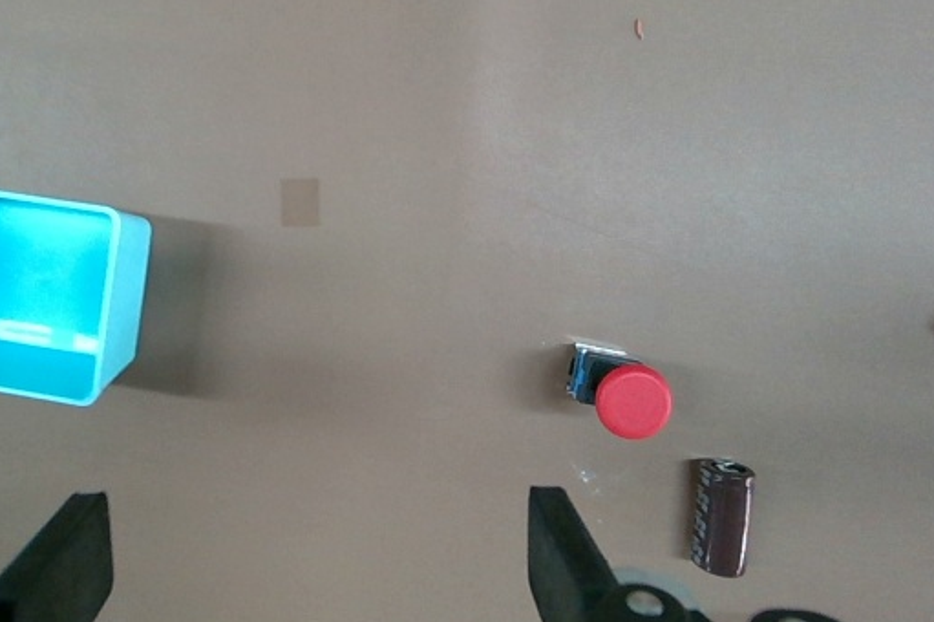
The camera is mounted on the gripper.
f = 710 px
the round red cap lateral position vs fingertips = right by 0.147 meters
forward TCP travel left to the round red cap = 0.191 meters
